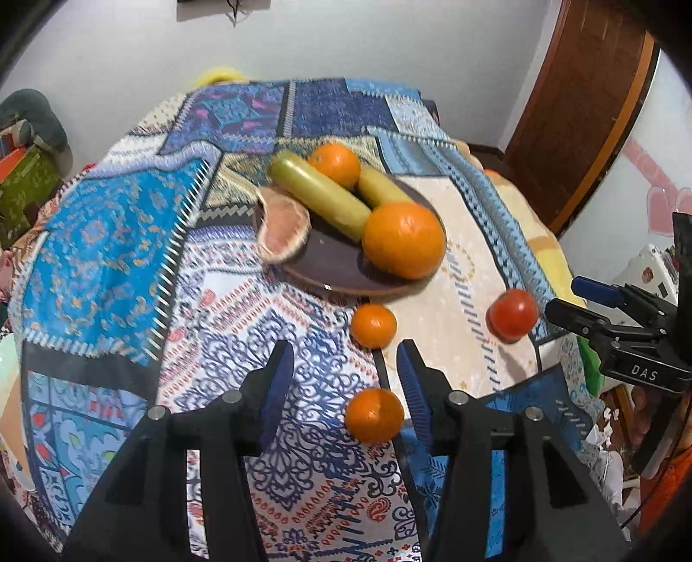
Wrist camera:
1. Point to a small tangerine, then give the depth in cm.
(374,415), 14.1 cm
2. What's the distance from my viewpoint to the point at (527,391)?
18.8 cm
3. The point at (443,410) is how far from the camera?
6.8 cm
